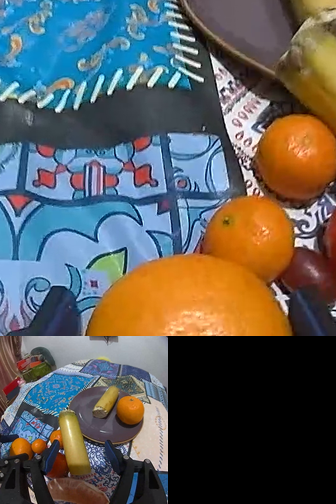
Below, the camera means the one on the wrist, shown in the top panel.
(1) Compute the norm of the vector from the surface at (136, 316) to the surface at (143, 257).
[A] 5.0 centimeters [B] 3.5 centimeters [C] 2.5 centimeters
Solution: A
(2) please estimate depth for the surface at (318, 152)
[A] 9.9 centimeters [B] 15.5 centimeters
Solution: B
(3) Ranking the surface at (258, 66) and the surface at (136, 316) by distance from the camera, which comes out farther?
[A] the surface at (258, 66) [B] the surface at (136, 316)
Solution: A
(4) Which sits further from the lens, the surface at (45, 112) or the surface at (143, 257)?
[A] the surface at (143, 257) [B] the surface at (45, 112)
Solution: B
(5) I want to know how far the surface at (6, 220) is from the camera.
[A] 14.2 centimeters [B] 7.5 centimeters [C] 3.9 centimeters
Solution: A
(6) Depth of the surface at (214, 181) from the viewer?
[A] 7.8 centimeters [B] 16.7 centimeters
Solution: B
